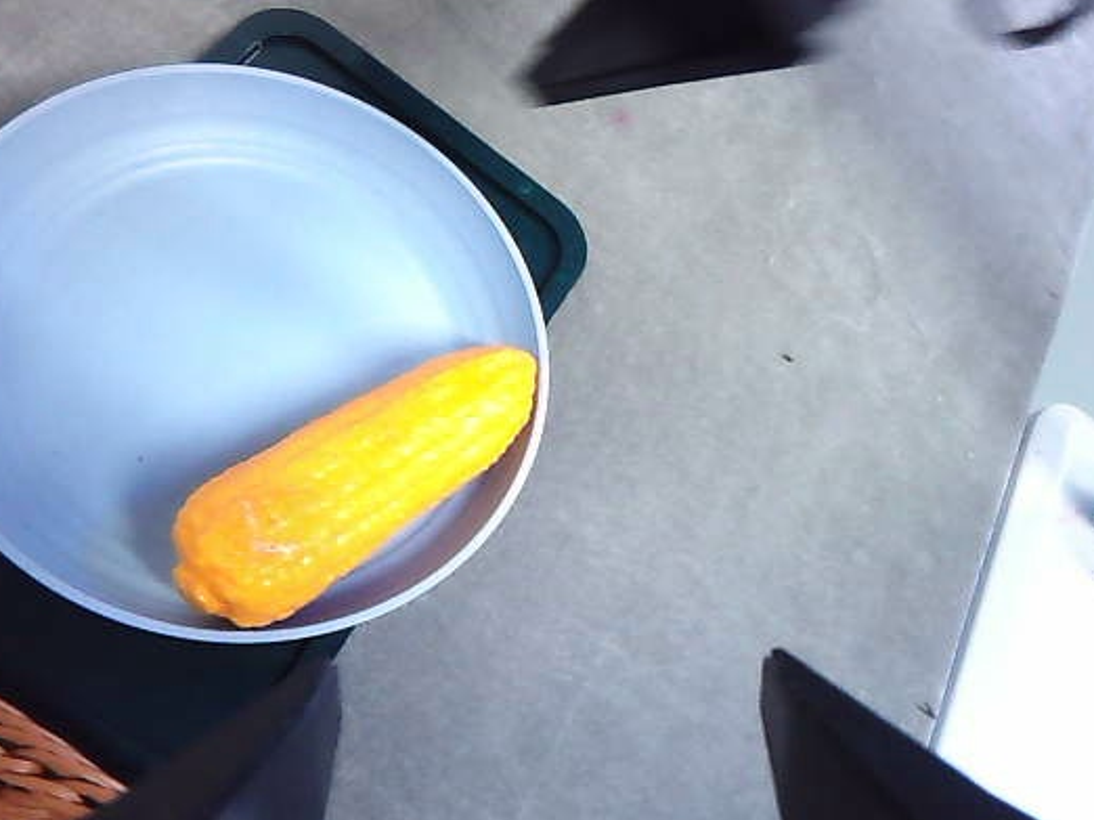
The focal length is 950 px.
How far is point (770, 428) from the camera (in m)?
0.418
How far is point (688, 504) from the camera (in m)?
0.390
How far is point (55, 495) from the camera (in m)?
0.291
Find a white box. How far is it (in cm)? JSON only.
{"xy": [1063, 619], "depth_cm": 44.7}
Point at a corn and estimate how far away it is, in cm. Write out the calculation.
Pixel: (355, 485)
Opposite edges: (185, 593), (529, 352)
Size in pixels = √((529 − 185)² + (593 − 352)²) = 420 px
Real size ≈ 13.1 cm
Distance from the camera = focal length × real size / size in pixels = 950 × 13.1 / 420 = 29.6 cm
